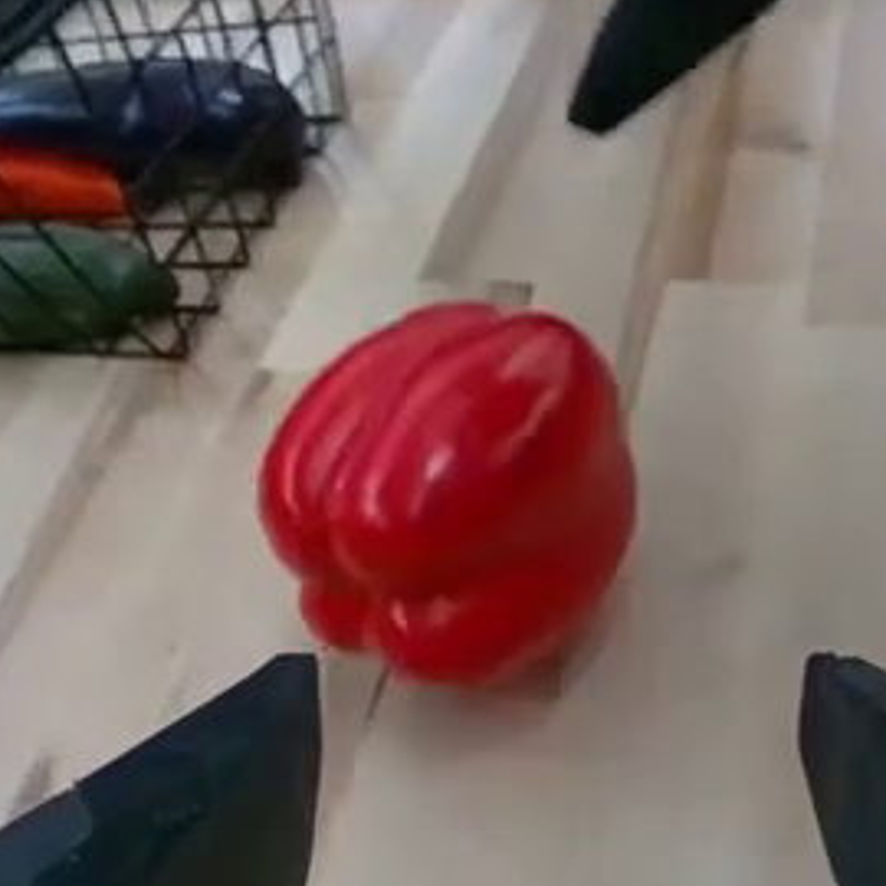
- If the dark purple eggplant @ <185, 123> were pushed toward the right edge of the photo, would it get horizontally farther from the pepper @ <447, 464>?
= no
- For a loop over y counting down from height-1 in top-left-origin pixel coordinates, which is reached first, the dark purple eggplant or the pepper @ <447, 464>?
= the pepper
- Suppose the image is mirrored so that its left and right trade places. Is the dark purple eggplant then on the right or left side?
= right
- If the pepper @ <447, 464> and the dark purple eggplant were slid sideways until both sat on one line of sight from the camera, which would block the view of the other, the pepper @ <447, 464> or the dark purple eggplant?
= the pepper
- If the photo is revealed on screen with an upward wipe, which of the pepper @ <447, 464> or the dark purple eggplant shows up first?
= the pepper
